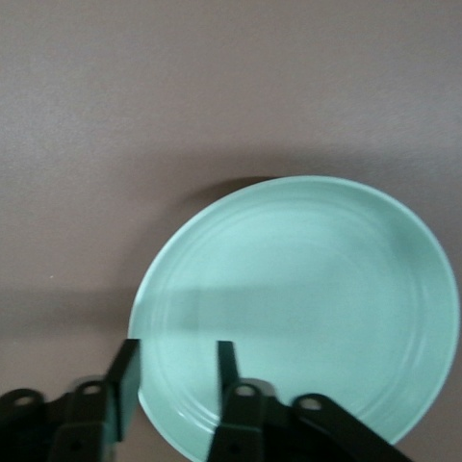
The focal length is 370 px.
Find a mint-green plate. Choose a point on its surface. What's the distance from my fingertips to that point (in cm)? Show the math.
Where the fingertips would meet: at (177, 376), depth: about 16.4 cm
Mint-green plate: at (315, 271), depth: about 23.5 cm
Ahead = object depth - fingertip depth = 23.5 - 16.4 = 7.1 cm
Right of the fingertips: about 8.2 cm
Down from the fingertips: about -3.9 cm
Distance = sqrt(ahead^2 + right^2 + down^2) = sqrt(7.1^2 + 8.2^2 + (-3.9)^2) = 11.5 cm
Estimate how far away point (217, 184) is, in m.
0.22
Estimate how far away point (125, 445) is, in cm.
25.9
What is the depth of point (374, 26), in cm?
21.2
